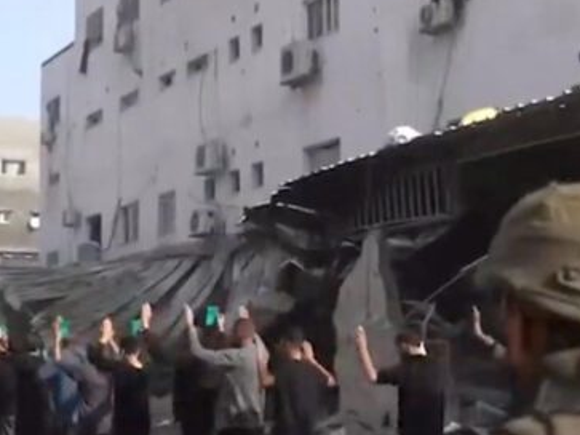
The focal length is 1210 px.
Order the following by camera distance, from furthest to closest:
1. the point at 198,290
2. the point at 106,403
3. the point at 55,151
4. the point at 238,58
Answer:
the point at 55,151 > the point at 238,58 > the point at 198,290 > the point at 106,403

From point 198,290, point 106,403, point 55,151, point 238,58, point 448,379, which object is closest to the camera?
point 448,379

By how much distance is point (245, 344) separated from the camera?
930 centimetres

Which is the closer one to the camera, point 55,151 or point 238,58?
point 238,58

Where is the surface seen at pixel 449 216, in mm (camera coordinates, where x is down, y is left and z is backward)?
(-6, -2034, -15426)

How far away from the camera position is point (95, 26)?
34707mm

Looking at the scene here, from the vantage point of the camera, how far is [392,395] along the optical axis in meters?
14.9

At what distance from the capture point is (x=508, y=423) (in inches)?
59.7

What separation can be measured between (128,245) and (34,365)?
64.7 feet

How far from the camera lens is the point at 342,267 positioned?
17.6 meters

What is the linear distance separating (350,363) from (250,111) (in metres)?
11.6

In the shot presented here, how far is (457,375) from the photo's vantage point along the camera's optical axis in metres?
14.9

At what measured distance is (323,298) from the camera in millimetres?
17456

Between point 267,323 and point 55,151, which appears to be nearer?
point 267,323

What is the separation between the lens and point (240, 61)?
27.1m

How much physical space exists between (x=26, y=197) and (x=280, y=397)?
51439 millimetres

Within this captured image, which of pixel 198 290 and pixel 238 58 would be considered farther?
pixel 238 58

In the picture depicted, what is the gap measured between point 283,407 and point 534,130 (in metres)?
6.55

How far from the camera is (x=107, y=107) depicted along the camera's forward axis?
110 ft

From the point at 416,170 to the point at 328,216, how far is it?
2.43 metres

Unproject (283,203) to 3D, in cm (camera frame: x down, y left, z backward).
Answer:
(-20, 10, -1887)

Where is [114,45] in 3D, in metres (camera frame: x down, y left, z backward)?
(-4.54, 4.66, -32.93)

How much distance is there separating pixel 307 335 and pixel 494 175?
3.80 metres
